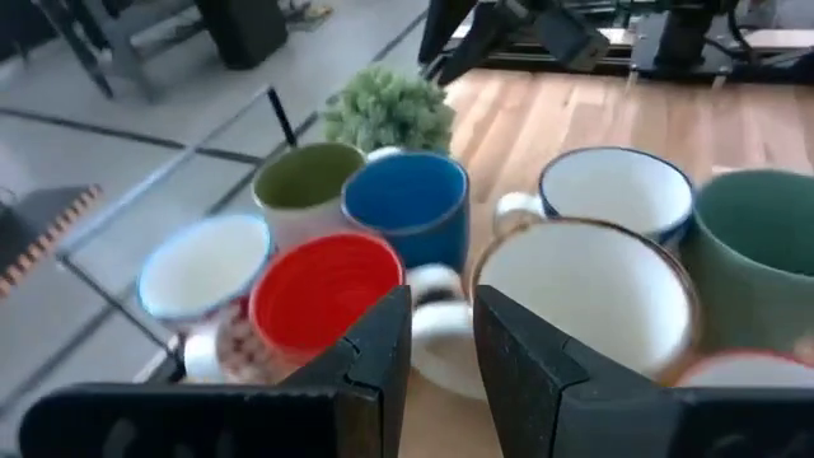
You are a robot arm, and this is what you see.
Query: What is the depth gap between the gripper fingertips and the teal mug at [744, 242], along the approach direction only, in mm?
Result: 146mm
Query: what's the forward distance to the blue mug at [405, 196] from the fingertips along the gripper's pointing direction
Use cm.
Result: 21.4cm
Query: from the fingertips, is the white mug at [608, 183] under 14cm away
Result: nope
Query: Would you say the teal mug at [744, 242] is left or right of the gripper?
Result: right
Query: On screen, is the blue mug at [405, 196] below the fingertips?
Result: nope
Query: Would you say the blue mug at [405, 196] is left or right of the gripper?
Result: left
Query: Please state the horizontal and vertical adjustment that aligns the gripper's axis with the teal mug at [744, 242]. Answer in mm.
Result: right by 203mm and down by 39mm
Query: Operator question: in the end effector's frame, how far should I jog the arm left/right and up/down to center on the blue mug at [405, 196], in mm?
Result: left by 14mm and down by 28mm
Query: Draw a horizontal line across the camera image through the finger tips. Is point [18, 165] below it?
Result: nope
